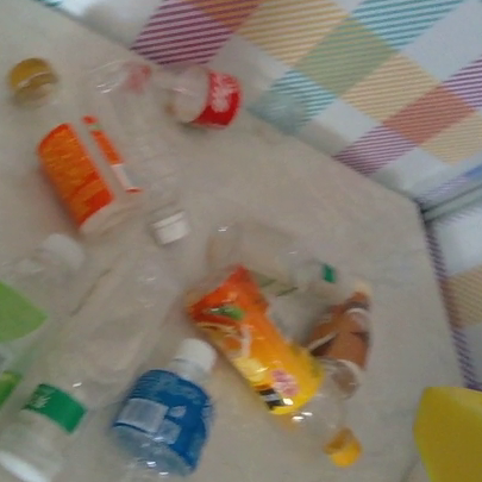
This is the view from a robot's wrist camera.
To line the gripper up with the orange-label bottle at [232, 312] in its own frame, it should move 46 mm to the right and 151 mm down.
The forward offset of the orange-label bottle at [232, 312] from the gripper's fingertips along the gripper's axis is 248 mm.
